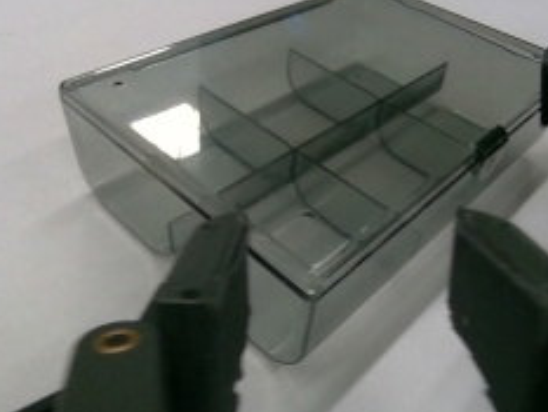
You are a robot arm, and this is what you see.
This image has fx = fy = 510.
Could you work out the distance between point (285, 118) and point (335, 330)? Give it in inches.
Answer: 4.9 inches
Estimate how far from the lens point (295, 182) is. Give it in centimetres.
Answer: 21.7 centimetres
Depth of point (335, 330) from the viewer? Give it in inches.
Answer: 6.9 inches
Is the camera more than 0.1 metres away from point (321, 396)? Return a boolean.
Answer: true
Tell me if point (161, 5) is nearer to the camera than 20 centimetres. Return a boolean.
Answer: false
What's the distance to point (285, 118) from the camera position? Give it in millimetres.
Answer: 262 millimetres
